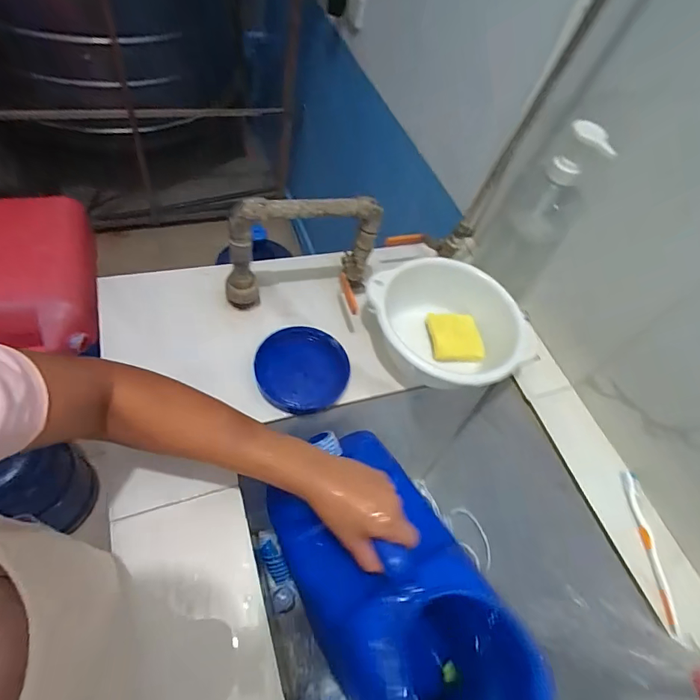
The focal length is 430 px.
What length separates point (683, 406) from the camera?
50.1 cm

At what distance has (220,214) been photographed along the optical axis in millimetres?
1744

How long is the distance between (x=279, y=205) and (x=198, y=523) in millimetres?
362

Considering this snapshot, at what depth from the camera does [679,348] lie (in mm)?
490

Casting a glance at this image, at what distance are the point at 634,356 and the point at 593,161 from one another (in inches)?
9.58

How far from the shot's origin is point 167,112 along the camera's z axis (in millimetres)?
1329

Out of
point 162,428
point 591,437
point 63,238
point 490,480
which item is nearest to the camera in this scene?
point 162,428

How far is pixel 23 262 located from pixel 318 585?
996 millimetres

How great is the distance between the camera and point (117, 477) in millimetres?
442

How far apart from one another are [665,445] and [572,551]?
0.210 m

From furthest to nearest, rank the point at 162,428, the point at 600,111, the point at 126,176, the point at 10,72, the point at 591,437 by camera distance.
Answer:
the point at 126,176 > the point at 10,72 > the point at 591,437 > the point at 600,111 > the point at 162,428

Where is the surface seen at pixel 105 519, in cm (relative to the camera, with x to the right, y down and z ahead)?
(-24.7, 17.1, 43.0)

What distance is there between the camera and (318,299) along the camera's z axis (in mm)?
647

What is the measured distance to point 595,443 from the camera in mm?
614

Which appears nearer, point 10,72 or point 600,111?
point 600,111

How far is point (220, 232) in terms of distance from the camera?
6.040 feet

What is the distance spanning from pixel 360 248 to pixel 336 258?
0.110m

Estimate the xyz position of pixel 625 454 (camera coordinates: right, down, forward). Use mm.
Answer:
(369, 140, 572)

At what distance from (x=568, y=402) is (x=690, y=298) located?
225mm

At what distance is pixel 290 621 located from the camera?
747 millimetres

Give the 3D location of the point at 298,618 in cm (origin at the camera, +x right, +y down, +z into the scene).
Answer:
(-9.0, 47.1, 75.0)

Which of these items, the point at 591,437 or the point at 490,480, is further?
the point at 490,480

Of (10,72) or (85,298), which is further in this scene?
(10,72)
